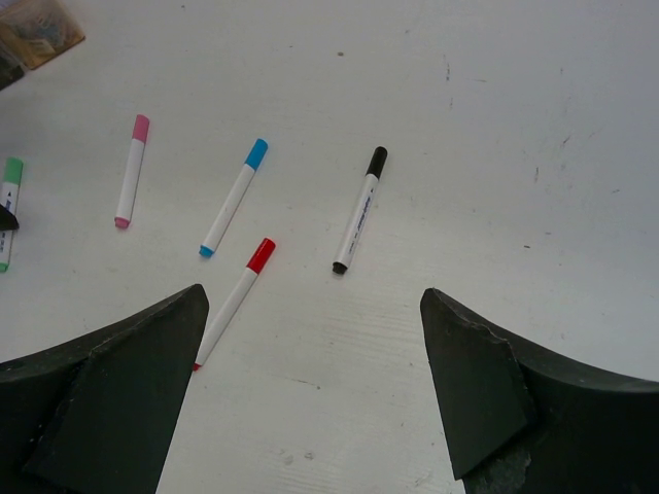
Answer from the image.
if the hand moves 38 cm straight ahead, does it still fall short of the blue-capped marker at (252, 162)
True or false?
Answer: False.
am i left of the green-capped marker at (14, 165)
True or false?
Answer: False.
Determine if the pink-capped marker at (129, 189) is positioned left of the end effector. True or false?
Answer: True.
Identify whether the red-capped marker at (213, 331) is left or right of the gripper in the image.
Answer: Easy: left.
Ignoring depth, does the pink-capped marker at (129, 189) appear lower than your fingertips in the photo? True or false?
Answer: False.
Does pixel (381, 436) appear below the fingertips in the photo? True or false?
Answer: True.
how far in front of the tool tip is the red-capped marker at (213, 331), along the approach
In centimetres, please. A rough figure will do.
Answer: 8 cm forward.
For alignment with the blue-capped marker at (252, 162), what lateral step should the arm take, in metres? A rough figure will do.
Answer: Roughly 0.07 m to the left for the blue-capped marker at (252, 162).
